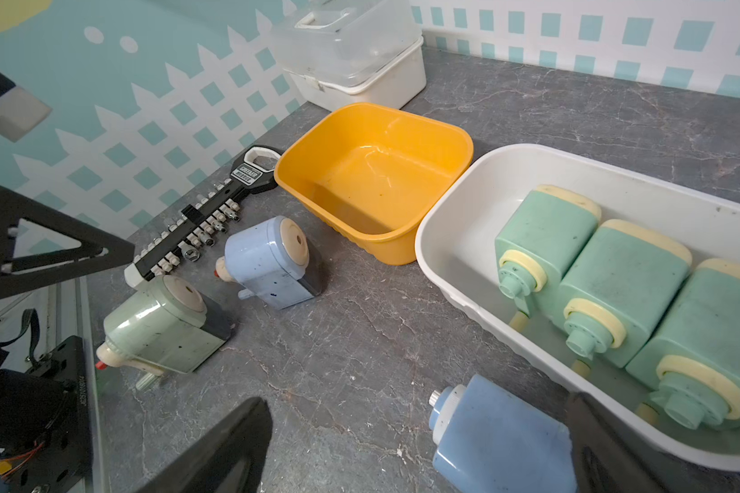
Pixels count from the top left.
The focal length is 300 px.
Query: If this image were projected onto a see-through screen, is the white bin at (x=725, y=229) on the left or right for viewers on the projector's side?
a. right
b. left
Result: a. right
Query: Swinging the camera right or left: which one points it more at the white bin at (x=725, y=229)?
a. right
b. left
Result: a. right
